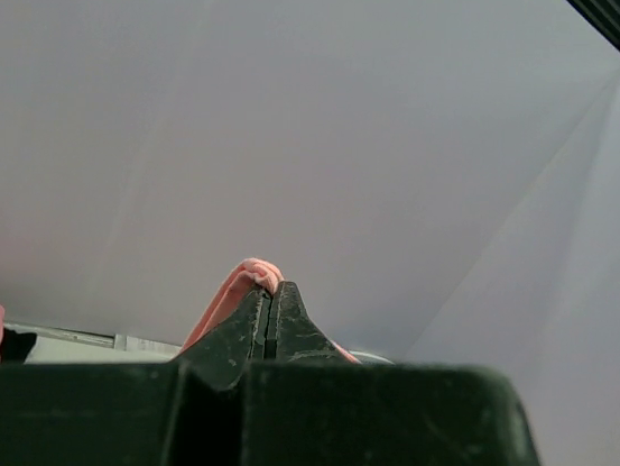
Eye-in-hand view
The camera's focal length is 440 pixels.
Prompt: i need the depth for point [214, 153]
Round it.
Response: Point [214, 153] sits about 77 cm away.

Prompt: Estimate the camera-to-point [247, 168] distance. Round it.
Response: About 81 cm.

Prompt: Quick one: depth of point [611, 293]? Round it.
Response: It's roughly 85 cm from the lens.

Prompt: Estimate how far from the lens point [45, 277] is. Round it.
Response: It's 78 cm away.

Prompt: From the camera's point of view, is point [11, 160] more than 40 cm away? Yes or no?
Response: Yes

